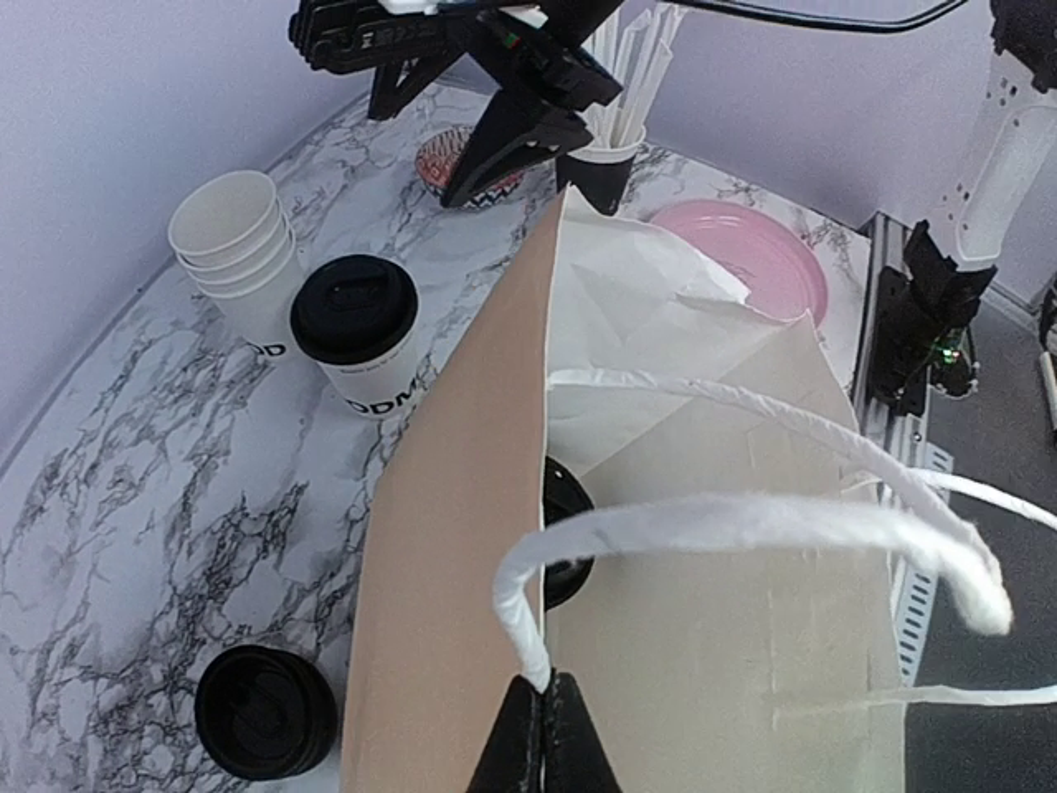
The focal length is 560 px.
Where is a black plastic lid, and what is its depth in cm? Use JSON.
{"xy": [354, 309], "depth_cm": 34.4}
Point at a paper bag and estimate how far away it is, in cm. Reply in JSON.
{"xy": [687, 648], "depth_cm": 25.7}
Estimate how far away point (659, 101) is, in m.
0.668
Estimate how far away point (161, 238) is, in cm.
51.7
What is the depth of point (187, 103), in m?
0.463
